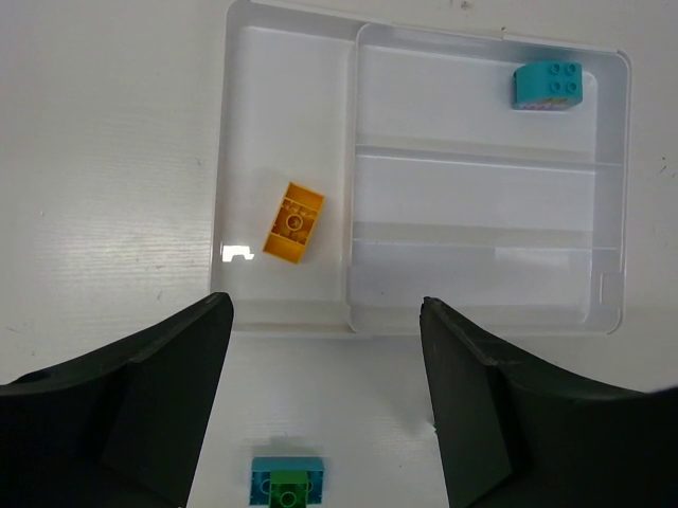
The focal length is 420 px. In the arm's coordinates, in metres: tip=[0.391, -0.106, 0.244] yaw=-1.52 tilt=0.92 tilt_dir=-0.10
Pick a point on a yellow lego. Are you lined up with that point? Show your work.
Yellow lego: at (292, 227)
Going straight down, the gripper lands at: (284, 282)
Error right in the picture ≈ 0.004 m
Error up in the picture ≈ 0.048 m
Picture right, in the arm's axes = (cos(yaw), sin(yaw)) = (cos(-1.52), sin(-1.52)) = (0.051, -0.999)
Picture up, in the arm's axes = (-sin(yaw), cos(yaw)) = (0.999, 0.051)
Move = error right · picture right + error up · picture up = 0.004 · (0.051, -0.999) + 0.048 · (0.999, 0.051) = (0.048, -0.002) m
Goal = tip + move = (0.391, -0.106) + (0.048, -0.002) = (0.439, -0.108) m
Length of the move = √(0.048² + (-0.002)²) = 0.048 m
Lined up (within 0.02 m)? 0.048 ≥ 0.02, so no
